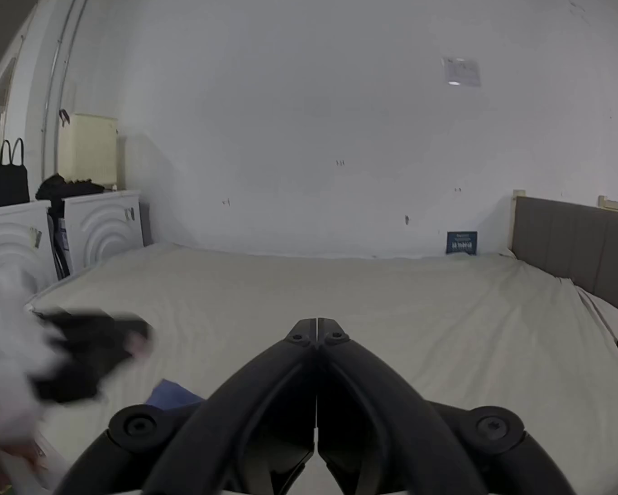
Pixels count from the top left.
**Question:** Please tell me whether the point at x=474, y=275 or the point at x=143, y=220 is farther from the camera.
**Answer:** the point at x=143, y=220

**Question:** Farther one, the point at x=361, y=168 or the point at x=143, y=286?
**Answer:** the point at x=361, y=168

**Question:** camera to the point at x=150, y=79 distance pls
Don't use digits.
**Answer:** one thousand three hundred ten millimetres

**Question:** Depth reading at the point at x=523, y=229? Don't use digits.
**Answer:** nine hundred forty-four millimetres

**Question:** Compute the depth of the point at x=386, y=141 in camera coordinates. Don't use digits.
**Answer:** one thousand one hundred fifty-seven millimetres

